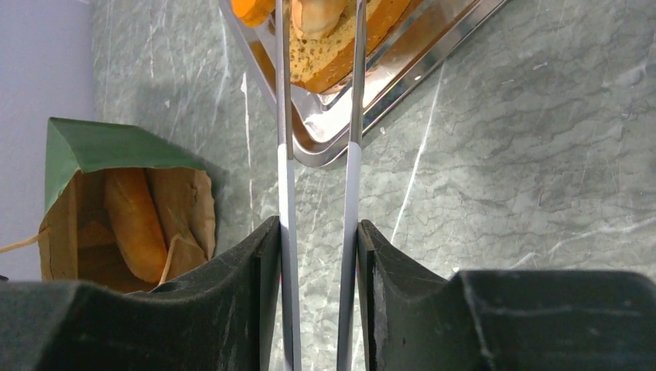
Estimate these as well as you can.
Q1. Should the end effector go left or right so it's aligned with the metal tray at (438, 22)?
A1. Right.

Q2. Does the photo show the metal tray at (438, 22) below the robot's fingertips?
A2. No.

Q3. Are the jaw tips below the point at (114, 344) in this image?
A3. No.

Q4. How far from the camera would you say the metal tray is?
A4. 0.216m.

